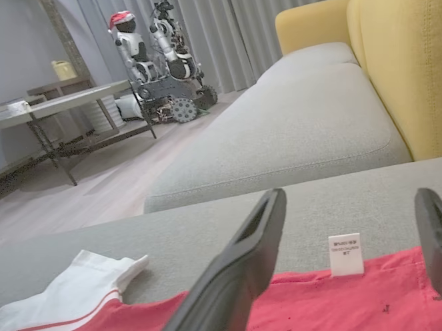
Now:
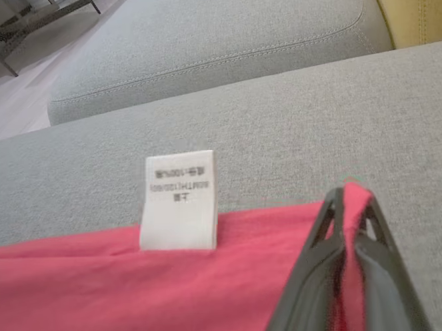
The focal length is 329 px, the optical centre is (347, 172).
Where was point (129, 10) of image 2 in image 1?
[214, 135]
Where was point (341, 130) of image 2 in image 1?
[392, 202]
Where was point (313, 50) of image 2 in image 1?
[356, 163]
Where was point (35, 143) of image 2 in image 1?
[166, 216]
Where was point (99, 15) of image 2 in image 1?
[155, 140]
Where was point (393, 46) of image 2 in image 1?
[412, 160]
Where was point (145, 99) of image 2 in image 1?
[227, 196]
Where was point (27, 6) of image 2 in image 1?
[91, 129]
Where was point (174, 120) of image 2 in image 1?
hidden
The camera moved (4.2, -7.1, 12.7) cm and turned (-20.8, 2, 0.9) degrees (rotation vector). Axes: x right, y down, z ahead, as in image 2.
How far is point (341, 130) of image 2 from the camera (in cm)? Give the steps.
In image 1: (392, 202)
Lens distortion: small
Without the rotation = (392, 202) rotated by (20.8, -2, -0.9) degrees = (381, 80)
Shift in y = 80 - 130 = -50 px
Pixels from centre = 80 - 172 = -92 px
Depth = (focal length * move down - pixels from centre * move ahead) / shift = (329 * (-7.1) - (-92) * 12.7) / (-50) = (-2335.9 - (-1168.4)) / (-50) = -1167.5 / (-50) = 23.4 cm
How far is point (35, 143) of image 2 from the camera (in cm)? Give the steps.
In image 1: (166, 216)
Lens distortion: too large to triangulate
Estimated depth: about 32.3 cm
